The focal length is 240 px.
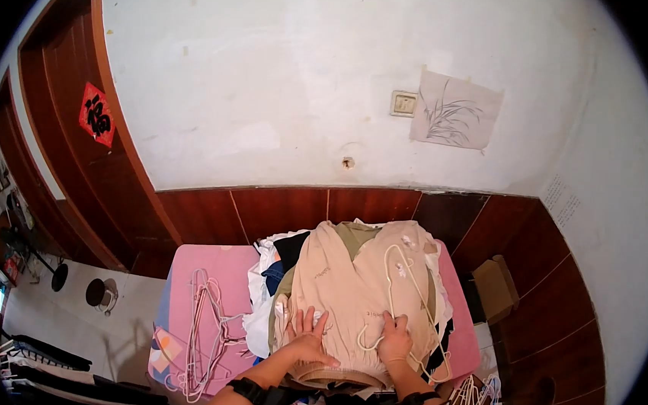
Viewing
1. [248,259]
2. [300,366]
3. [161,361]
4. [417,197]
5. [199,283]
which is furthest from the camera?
[417,197]

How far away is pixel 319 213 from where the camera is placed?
0.965 meters

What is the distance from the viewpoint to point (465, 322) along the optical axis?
0.635m

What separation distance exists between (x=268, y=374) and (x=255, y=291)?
1.315ft

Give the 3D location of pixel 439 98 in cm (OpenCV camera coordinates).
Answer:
(38.8, -35.6, 66.6)

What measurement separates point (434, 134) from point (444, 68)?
0.247 meters

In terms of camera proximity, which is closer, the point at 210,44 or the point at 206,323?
the point at 210,44

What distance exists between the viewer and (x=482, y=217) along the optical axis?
1.044 m

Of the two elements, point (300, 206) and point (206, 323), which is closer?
point (206, 323)

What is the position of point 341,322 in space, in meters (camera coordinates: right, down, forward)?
(0.043, 0.287, 0.511)

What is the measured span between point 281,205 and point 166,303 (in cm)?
61.6

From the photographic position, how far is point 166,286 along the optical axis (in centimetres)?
72.9

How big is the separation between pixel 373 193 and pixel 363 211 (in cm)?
9.3

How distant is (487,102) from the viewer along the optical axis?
0.648 m

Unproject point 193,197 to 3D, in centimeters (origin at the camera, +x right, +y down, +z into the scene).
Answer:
(-56.8, -3.2, 91.3)

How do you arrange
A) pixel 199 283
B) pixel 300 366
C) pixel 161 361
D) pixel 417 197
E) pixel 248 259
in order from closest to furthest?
1. pixel 300 366
2. pixel 161 361
3. pixel 199 283
4. pixel 248 259
5. pixel 417 197

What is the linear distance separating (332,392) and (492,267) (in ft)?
4.523

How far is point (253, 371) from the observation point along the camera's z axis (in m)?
0.333

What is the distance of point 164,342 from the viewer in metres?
0.568

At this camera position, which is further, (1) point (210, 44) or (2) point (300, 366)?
(1) point (210, 44)

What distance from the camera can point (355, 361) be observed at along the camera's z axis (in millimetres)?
448

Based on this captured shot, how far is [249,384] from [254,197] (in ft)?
2.374

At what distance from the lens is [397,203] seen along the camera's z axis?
3.200 feet
